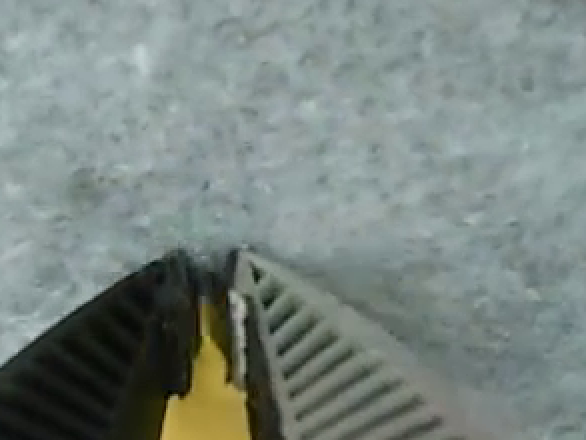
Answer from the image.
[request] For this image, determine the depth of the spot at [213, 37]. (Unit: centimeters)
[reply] 10 centimeters
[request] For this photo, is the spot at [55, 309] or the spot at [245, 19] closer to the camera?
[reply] the spot at [245, 19]
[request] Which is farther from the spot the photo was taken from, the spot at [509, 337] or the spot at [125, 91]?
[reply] the spot at [509, 337]
